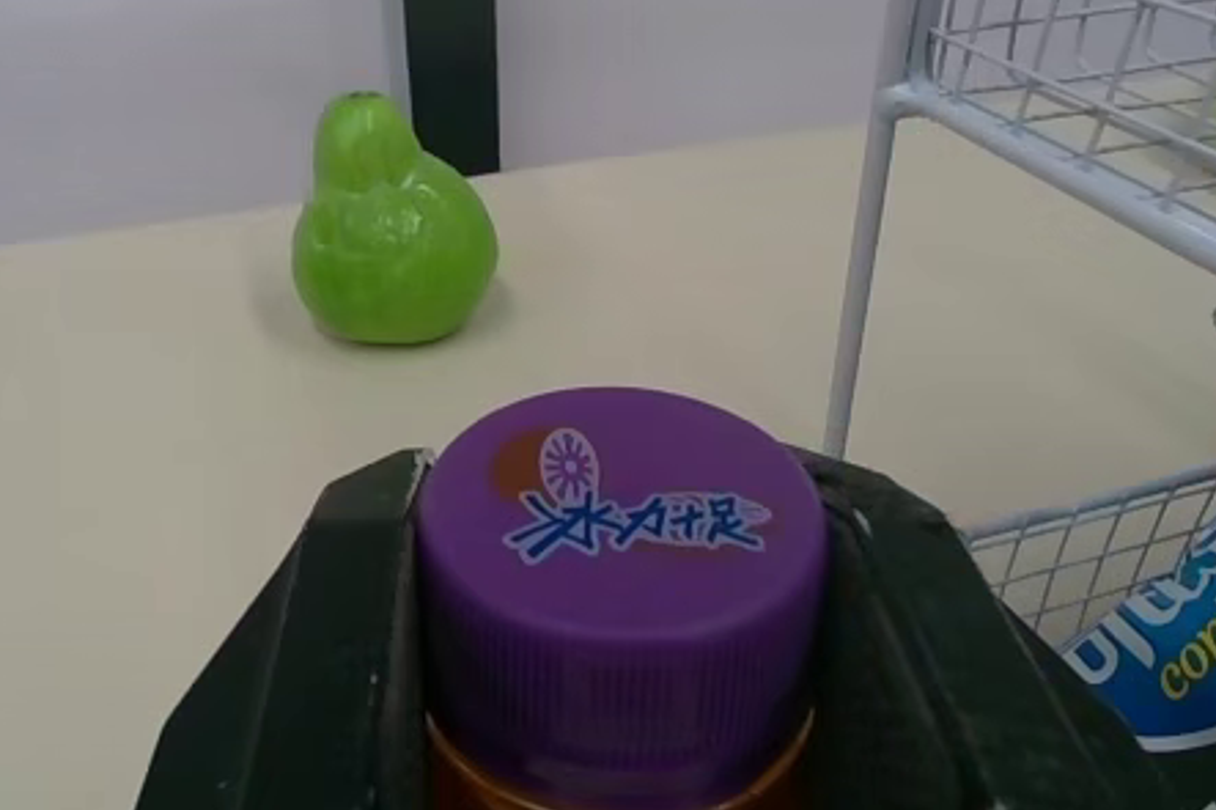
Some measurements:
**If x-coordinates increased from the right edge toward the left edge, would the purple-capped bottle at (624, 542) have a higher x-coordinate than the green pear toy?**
No

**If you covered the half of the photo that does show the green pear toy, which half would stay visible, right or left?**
Right

